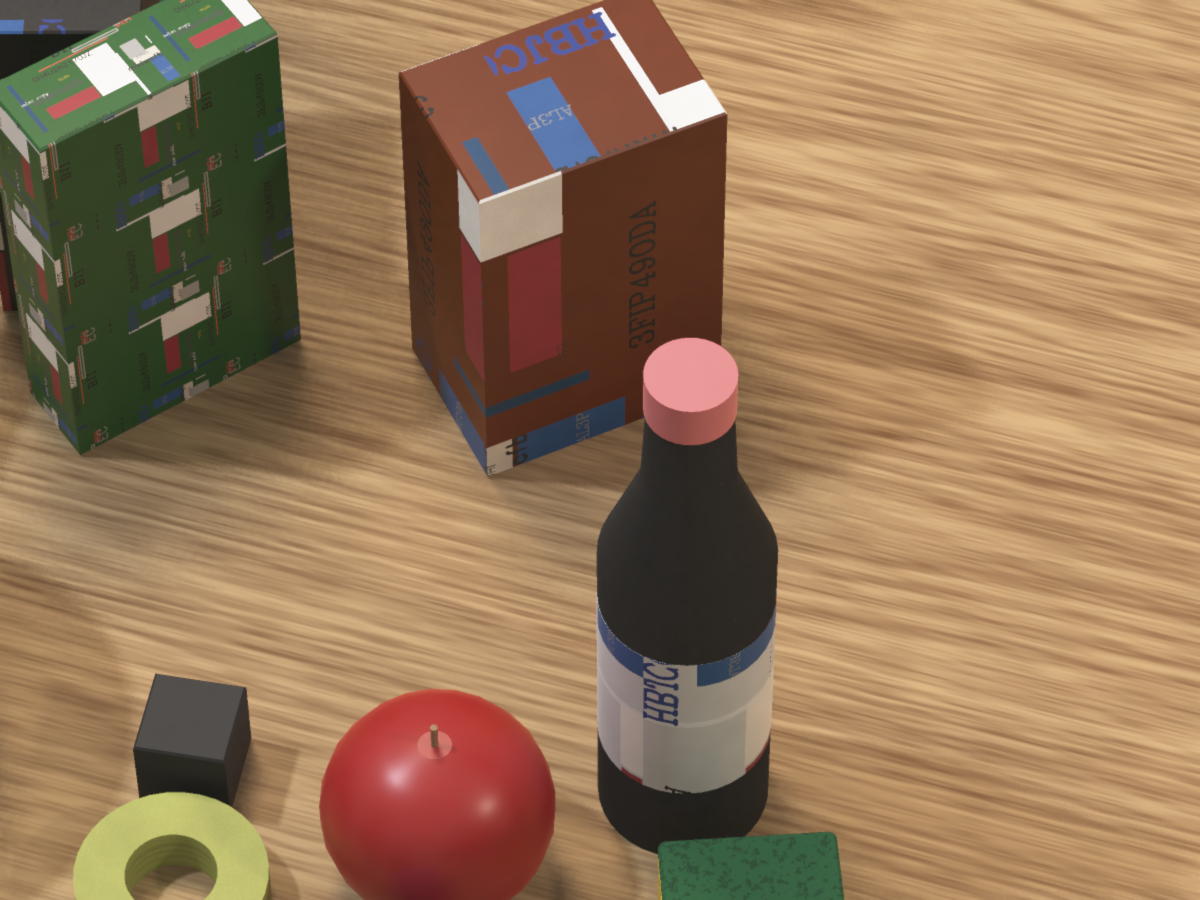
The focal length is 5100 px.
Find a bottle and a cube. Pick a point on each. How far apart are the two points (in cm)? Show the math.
Bottle: pixel (686, 617), depth ≈ 166.5 cm
Cube: pixel (192, 738), depth ≈ 176.7 cm
Gap across the image ≈ 17.5 cm
Depth gap = 176.7 - 166.5 = 10.2 cm
Straight-line distance = √(gap across the image² + depth gap²) = √(17.5² + 10.2²) = 20.3 cm
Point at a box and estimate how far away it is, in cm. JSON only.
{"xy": [148, 213], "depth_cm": 180.9}
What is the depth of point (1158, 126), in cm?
198.3
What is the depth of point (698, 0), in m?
2.02
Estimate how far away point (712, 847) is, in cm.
173.2
